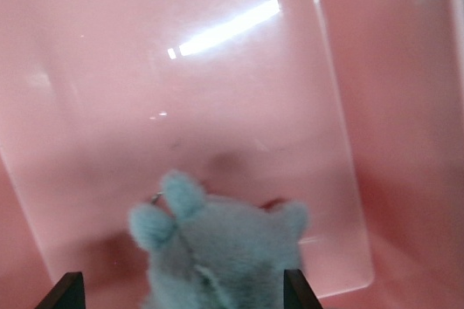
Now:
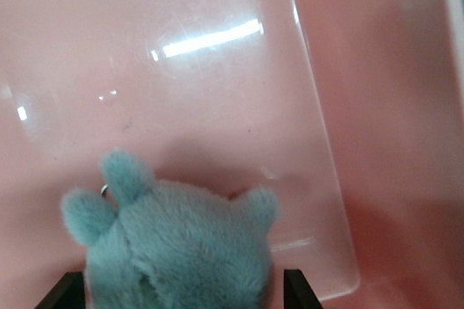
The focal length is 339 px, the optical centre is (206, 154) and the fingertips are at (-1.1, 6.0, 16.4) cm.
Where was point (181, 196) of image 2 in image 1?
[231, 212]
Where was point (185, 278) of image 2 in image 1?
[239, 281]
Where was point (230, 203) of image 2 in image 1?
[270, 217]
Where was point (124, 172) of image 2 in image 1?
[181, 190]
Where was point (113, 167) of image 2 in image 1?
[172, 186]
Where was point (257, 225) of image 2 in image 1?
[292, 234]
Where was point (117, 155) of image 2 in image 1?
[176, 176]
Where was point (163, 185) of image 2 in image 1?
[214, 201]
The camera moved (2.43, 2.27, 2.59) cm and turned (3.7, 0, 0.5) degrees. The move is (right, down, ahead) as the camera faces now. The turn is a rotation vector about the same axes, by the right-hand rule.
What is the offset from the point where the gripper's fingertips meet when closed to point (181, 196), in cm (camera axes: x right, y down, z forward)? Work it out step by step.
Match in image 1: (231, 212)
Lens distortion: small
Without the rotation = (231, 212) rotated by (-3.7, 0, -0.5) degrees = (232, 235)
Disparity in x = 232 - 181 = 51 px
Pixels from centre = 232 - 206 = 26 px
Depth = (focal length * move right - pixels from centre * move ahead) / disparity = (339 * 2.43 - 26 * 2.59) / 51 = (823.77 - 67.34) / 51 = 756.43 / 51 = 14.8 cm
Right of the camera = (x - centre x) * depth / focal length = (181 - 206) * 14.8 / 339 = -1.1 cm
Down from the camera = (y - centre y) * depth / focal length = (196 - 154) * 14.8 / 339 = 1.8 cm
Offset = (right, down, depth) - fingertips = (-1.1, 1.8, 14.8) - (-1.1, 6.0, 16.4) = (0.0, -4.2, -1.6) cm
Would closing now pinch that exact spot? no
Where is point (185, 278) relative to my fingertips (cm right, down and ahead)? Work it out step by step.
Match in image 1: (239, 281)
Lens distortion: small
Without the rotation = (239, 281) rotated by (-3.7, 0, -0.5) degrees = (241, 306)
Disparity in x = 241 - 185 = 56 px
Pixels from centre = 241 - 206 = 35 px
Depth = (focal length * move right - pixels from centre * move ahead) / disparity = (339 * 2.43 - 35 * 2.59) / 56 = (823.77 - 90.65) / 56 = 733.12 / 56 = 13.1 cm
Right of the camera = (x - centre x) * depth / focal length = (185 - 206) * 13.1 / 339 = -0.8 cm
Down from the camera = (y - centre y) * depth / focal length = (278 - 154) * 13.1 / 339 = 4.8 cm
Offset = (right, down, depth) - fingertips = (-0.8, 4.8, 13.1) - (-1.1, 6.0, 16.4) = (0.3, -1.2, -3.3) cm
Would closing now pinch that exact spot? maybe
